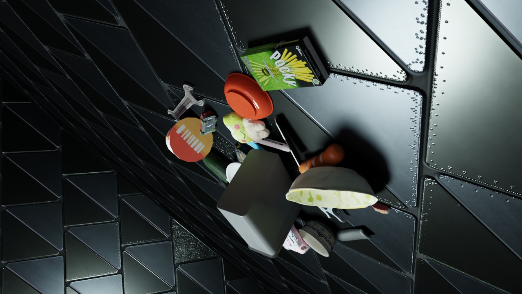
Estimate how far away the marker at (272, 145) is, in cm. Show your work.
Edges: (257, 141), (290, 150)
Actual size across the view: about 8.4 cm
Size in the image = sqrt((290 - 257)^2 + (150 - 141)^2) = 34 px
Focal length: about 370 px
Depth = focal length * actual size / size in the image = 370 * 8.4 / 34 = 91.4 cm
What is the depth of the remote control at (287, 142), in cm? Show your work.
Edges: (275, 117), (300, 165)
Actual size across the view: about 11.8 cm
Size in the image = sqrt((300 - 275)^2 + (165 - 117)^2) = 54 px
Depth = focal length * actual size / size in the image = 370 * 11.8 / 54 = 80.9 cm
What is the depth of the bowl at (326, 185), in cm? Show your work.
Edges: (286, 193), (377, 201)
Actual size across the view: about 19.3 cm
Size in the image = sqrt((377 - 286)^2 + (201 - 193)^2) = 91 px
Depth = focal length * actual size / size in the image = 370 * 19.3 / 91 = 78.5 cm
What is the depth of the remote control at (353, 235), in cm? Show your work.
Edges: (337, 239), (370, 236)
Actual size across the view: about 9.2 cm
Size in the image = sqrt((370 - 337)^2 + (239 - 236)^2) = 33 px
Depth = focal length * actual size / size in the image = 370 * 9.2 / 33 = 103.2 cm
